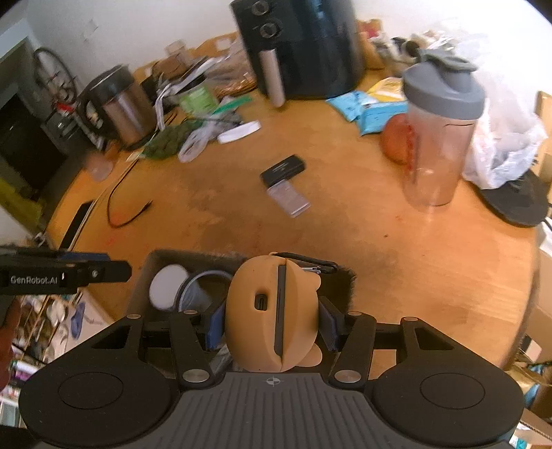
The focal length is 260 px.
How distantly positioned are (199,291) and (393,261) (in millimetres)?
226

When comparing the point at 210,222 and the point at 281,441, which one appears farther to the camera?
the point at 210,222

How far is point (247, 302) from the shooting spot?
0.11 m

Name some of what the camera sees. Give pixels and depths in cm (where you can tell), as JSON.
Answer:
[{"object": "white round lid", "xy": [167, 287], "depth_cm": 26.4}, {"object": "tan case", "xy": [262, 311], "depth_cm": 10.9}, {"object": "black carabiner", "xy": [307, 263]}, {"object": "steel kettle", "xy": [117, 104], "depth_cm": 56.9}]

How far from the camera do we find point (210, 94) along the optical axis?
59.1cm

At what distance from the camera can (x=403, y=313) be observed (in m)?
0.24

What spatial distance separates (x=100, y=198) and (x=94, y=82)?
1.127 ft

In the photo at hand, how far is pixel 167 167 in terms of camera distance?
541mm

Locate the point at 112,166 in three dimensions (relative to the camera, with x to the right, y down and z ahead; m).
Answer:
(-0.496, -0.228, 0.666)

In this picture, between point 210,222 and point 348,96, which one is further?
point 348,96

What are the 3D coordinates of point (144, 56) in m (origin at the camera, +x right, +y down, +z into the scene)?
(-0.711, -1.017, 1.028)

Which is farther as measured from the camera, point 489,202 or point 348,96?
point 348,96

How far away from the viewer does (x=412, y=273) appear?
0.27 meters

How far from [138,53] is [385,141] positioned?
144.8cm

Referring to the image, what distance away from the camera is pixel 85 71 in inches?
49.70

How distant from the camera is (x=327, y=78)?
1.559ft

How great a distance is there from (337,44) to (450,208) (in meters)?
0.40

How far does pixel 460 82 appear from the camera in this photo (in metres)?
0.15
